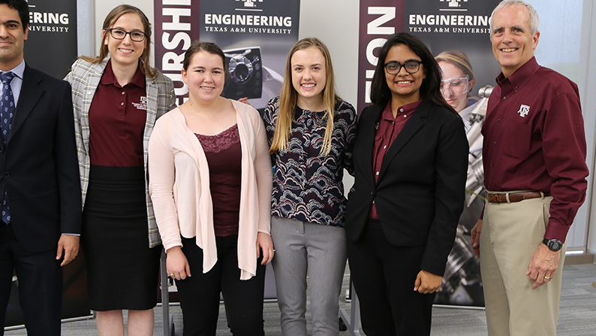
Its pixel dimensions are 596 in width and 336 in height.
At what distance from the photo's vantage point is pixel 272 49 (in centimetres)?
320

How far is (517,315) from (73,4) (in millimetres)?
2988

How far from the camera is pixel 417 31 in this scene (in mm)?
3146

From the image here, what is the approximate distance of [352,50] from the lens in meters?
3.81

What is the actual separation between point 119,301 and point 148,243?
28 centimetres

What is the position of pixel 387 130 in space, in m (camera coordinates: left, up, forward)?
(-0.37, 0.16, 1.89)

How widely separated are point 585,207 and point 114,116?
4529 mm

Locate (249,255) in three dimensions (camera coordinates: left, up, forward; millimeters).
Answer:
(205, -369, 1943)

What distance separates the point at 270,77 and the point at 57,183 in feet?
5.64

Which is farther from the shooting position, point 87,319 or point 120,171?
point 87,319

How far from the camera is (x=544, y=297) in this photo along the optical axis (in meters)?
1.88

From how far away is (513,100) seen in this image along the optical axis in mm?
1938

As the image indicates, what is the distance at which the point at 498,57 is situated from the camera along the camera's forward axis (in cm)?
198

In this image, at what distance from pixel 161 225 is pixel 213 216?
0.22 m

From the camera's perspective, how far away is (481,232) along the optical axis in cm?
212

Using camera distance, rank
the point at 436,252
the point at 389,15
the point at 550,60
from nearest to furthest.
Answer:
the point at 436,252 < the point at 389,15 < the point at 550,60

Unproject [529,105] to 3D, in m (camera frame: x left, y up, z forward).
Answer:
(-0.94, 0.25, 1.87)

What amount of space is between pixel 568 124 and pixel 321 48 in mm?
1018

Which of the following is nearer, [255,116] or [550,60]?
[255,116]

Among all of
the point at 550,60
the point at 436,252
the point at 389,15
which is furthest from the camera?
the point at 550,60

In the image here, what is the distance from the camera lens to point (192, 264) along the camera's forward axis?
1950mm

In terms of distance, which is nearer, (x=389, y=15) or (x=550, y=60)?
(x=389, y=15)

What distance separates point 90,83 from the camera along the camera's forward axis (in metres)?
2.02
